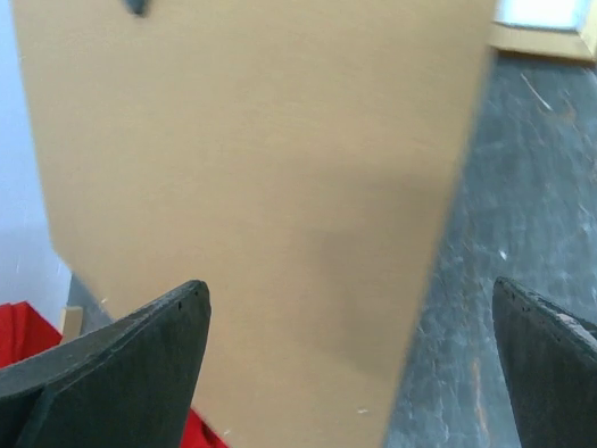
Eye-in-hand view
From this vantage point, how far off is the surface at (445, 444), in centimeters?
36.0 centimeters.
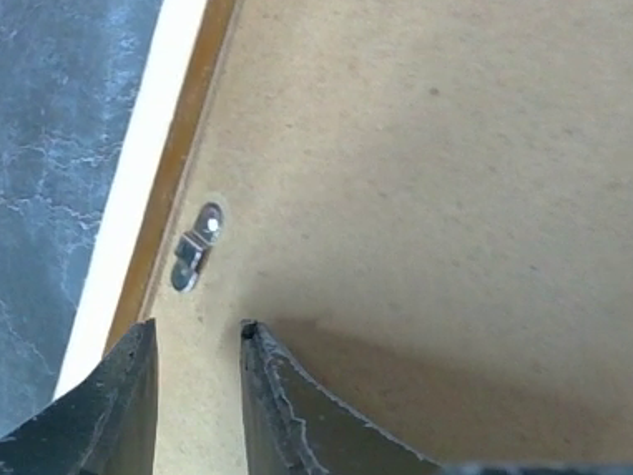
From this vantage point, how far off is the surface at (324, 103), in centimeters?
14.3 centimeters.
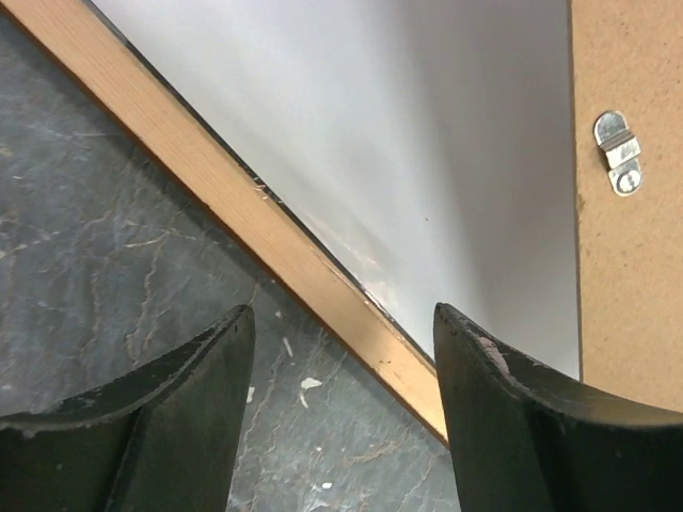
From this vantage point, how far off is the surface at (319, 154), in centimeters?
17.8 centimeters.
